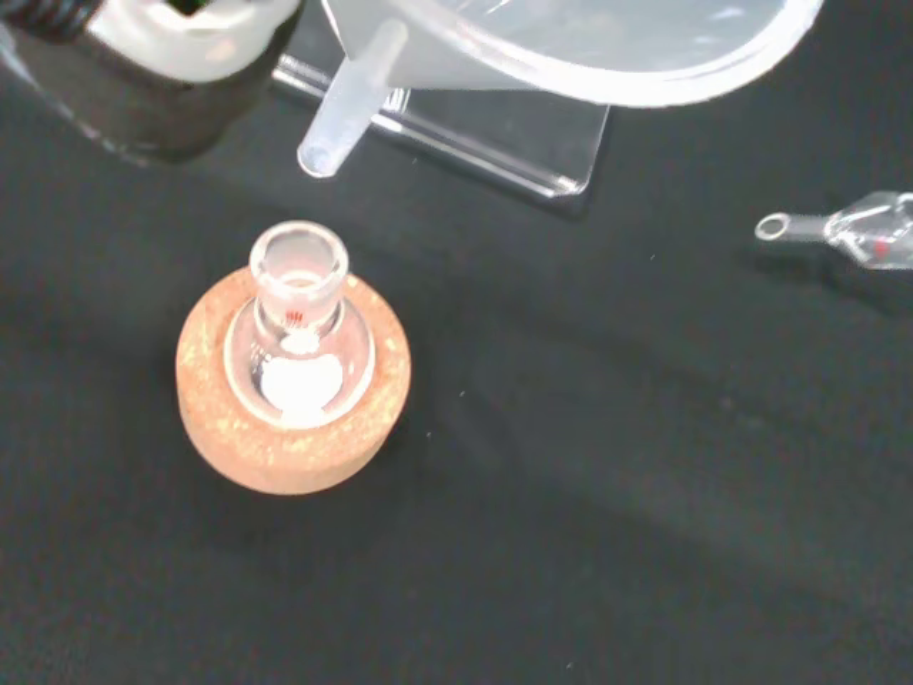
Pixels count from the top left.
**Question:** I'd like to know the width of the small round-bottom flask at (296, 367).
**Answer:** 8.3 centimeters.

